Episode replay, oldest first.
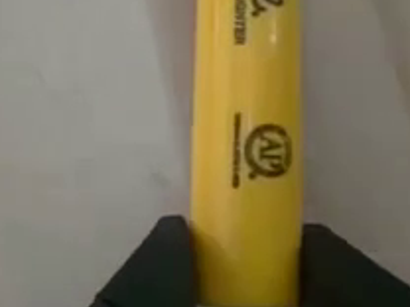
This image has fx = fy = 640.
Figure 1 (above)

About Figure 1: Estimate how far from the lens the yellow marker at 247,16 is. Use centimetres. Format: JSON {"answer_cm": 10.3}
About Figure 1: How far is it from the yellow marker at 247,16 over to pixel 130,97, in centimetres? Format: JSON {"answer_cm": 2.6}
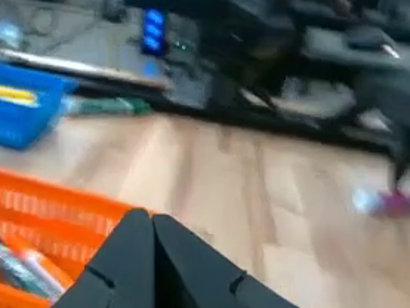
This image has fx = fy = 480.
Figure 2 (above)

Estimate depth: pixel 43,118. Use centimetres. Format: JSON {"answer_cm": 49.9}
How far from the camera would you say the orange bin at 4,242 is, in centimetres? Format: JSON {"answer_cm": 31.3}
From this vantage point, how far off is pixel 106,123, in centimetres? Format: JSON {"answer_cm": 59.7}
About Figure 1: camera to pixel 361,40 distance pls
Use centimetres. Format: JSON {"answer_cm": 11.7}
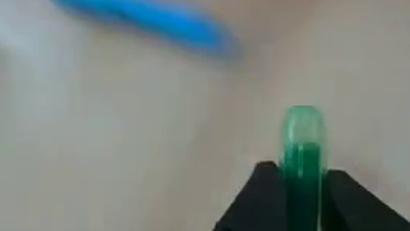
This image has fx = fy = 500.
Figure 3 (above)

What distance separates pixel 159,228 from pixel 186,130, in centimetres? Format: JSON {"answer_cm": 4.9}
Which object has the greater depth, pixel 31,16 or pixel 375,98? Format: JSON {"answer": "pixel 31,16"}
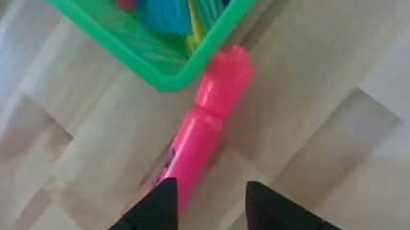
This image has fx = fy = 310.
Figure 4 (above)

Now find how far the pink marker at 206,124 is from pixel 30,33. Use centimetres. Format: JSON {"answer_cm": 10.5}
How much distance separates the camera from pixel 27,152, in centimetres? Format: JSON {"answer_cm": 15.3}
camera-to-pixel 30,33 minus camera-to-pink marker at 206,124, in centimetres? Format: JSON {"answer_cm": 3.3}
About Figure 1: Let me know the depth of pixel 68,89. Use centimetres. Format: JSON {"answer_cm": 11.5}
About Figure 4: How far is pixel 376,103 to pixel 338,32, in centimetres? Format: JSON {"answer_cm": 3.2}
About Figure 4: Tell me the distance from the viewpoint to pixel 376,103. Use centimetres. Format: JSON {"answer_cm": 12.5}
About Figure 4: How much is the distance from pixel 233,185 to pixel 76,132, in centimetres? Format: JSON {"answer_cm": 7.9}
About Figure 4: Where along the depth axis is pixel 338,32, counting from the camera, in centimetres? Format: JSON {"answer_cm": 12.9}
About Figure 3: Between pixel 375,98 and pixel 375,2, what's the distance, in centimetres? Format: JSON {"answer_cm": 5.2}
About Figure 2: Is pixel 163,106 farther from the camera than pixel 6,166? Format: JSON {"answer": true}
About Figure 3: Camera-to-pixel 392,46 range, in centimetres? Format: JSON {"answer_cm": 23.6}
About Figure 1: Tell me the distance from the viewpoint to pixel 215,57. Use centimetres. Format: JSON {"answer_cm": 10.3}
